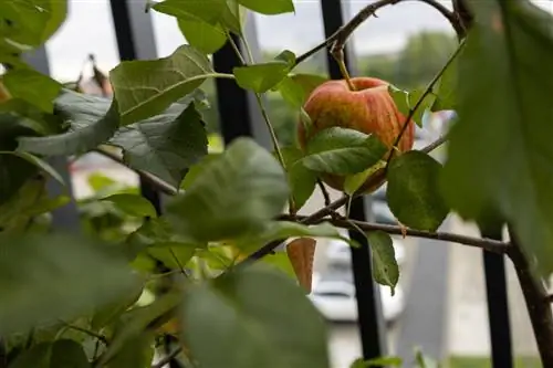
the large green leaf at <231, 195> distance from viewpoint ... 20.1 inches.
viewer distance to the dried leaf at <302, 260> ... 29.4 inches.
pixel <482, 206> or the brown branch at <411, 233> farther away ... The brown branch at <411, 233>.
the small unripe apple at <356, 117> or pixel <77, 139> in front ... Pixel <77, 139>.
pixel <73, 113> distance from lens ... 27.1 inches.
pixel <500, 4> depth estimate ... 19.3 inches.
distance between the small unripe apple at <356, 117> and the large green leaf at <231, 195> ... 10.3 inches.
